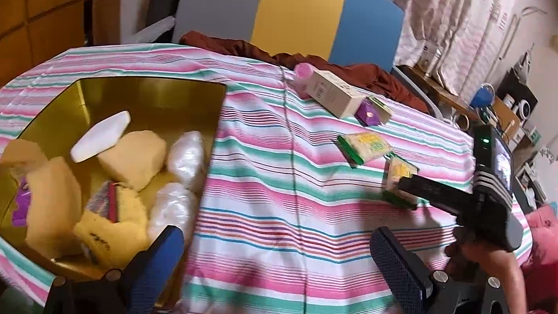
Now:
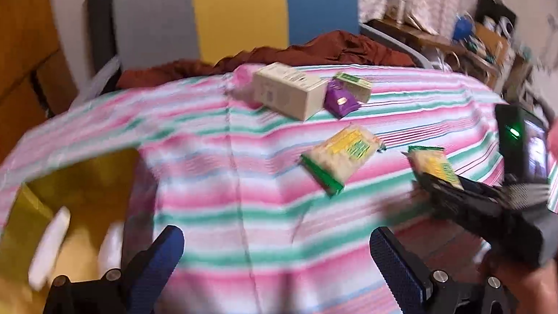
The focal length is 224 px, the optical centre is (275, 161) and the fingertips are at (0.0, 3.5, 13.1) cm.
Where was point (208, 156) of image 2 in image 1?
[269, 115]
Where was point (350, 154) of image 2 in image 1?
[371, 147]
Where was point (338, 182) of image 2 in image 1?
[361, 158]
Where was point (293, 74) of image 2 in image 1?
[341, 83]
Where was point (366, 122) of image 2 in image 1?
[383, 136]
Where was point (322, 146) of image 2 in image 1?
[354, 135]
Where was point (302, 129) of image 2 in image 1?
[338, 122]
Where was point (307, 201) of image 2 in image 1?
[336, 165]
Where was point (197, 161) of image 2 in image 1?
[260, 116]
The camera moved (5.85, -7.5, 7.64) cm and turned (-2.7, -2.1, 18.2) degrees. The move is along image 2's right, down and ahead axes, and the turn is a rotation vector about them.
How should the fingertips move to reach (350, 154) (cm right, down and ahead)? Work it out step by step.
Match in image 1: (371, 147)
Lens distortion: too large to triangulate
Depth ≈ 23.6 cm
Right of the camera ≈ 8.2 cm
Down from the camera ≈ -0.7 cm
Offset = (right, down, depth) − fingertips = (8.2, -0.7, 23.6) − (0.0, 3.5, 13.1) = (8.2, -4.2, 10.5) cm
Would the fingertips close on that exact spot? no
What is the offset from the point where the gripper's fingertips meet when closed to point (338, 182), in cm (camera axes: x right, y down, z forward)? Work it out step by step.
Match in image 1: (361, 158)
Lens distortion: small
With the camera's turn undone = (361, 158) rotated by (2.7, 2.1, -18.2) degrees = (364, 119)
Shift in y = 119 − 182 = -63 px
Pixels from centre = 119 − 161 = -42 px
Depth = (focal length × move down − pixels from centre × move ahead) / shift = (224 × (-7.5) − (-42) × 7.64) / (-63) = (-1680 − (-320.88)) / (-63) = -1359.12 / (-63) = 21.6 cm
Right of the camera = (x − centre x) × depth / focal length = (338 − 275) × 21.6 / 224 = 6.1 cm
Down from the camera = (y − centre y) × depth / focal length = (182 − 161) × 21.6 / 224 = 2.0 cm
Offset = (right, down, depth) − fingertips = (6.1, 2.0, 21.6) − (0.0, 3.5, 13.1) = (6.1, -1.5, 8.5) cm
Would the fingertips close on that exact spot? no
